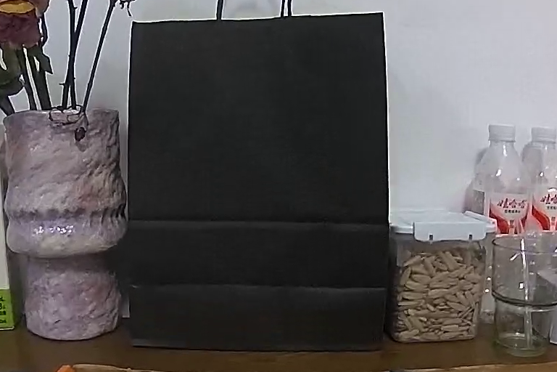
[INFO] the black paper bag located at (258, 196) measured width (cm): 24.7
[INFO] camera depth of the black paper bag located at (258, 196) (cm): 51.1
